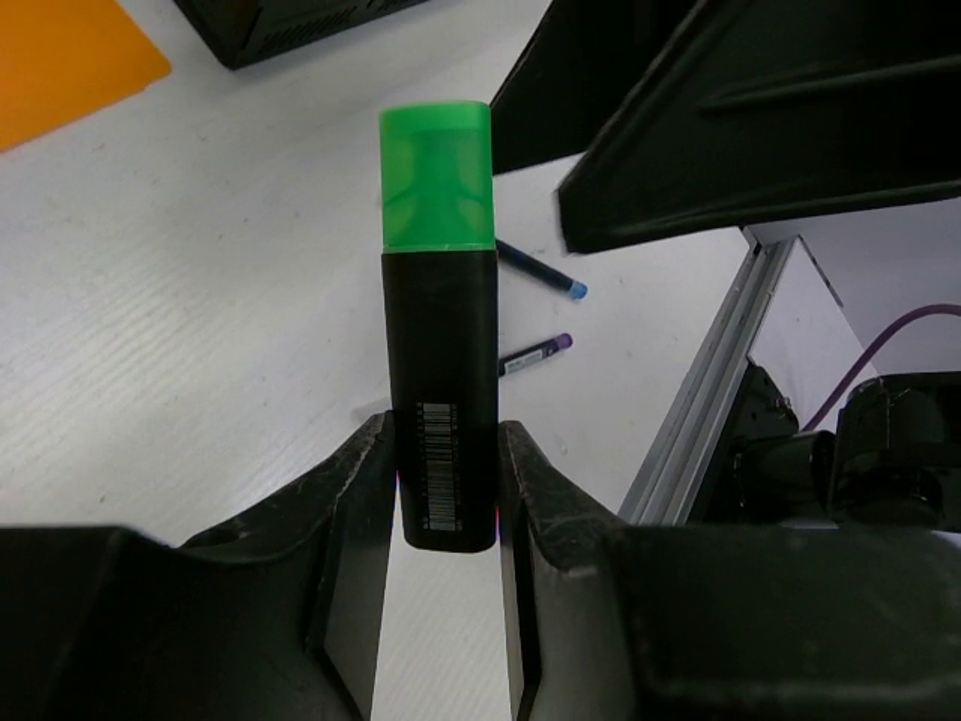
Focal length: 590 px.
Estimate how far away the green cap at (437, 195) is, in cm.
12.5
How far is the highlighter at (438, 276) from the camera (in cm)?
13.6
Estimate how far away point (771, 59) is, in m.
0.11
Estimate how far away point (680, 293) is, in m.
0.44
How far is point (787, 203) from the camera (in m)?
0.12
